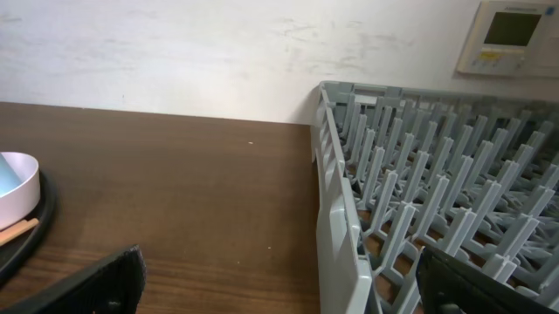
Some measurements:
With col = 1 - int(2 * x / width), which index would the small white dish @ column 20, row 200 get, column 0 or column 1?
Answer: Column 1.
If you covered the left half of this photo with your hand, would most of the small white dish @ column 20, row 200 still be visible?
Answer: No.
